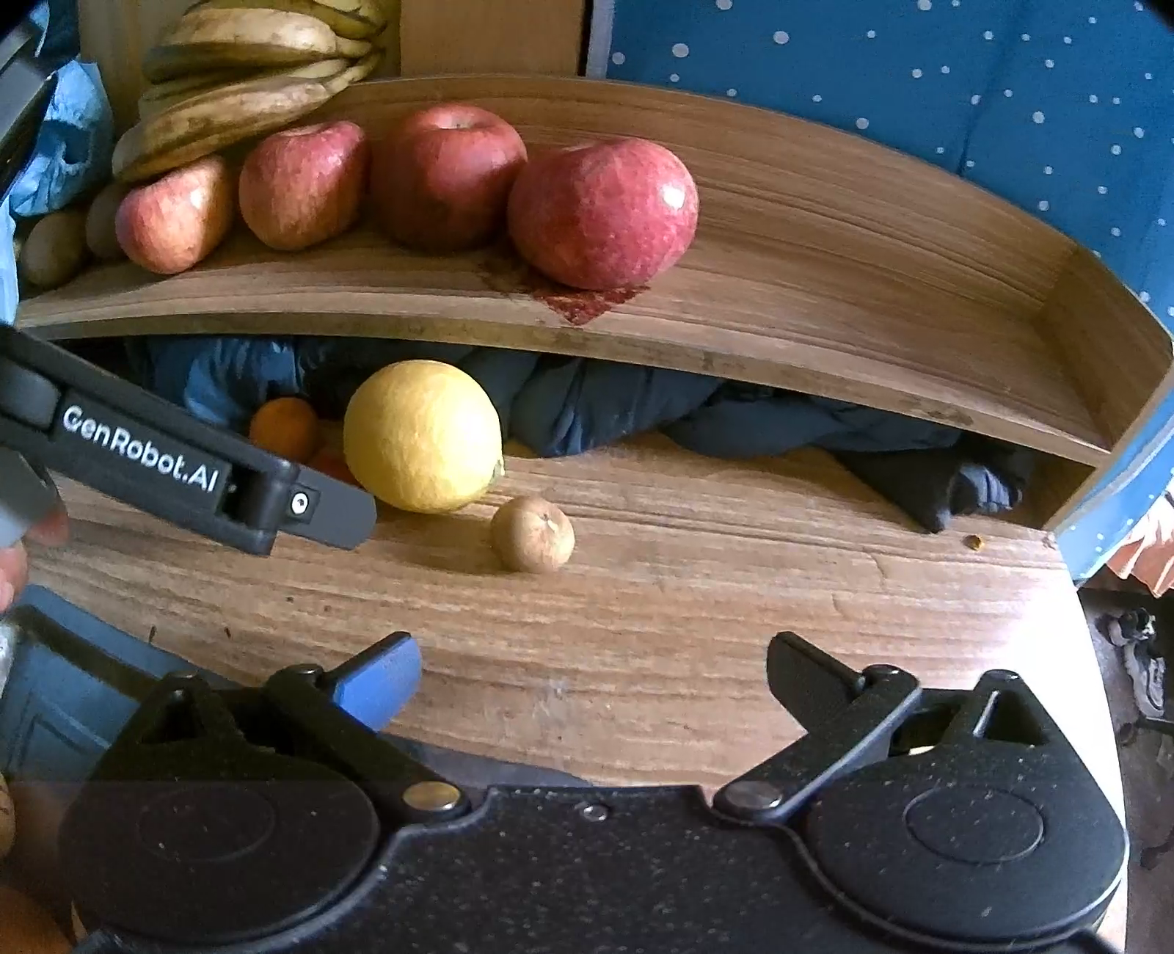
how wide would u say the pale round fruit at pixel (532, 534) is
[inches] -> 1.1 inches.
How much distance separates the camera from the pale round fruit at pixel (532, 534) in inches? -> 7.2 inches.
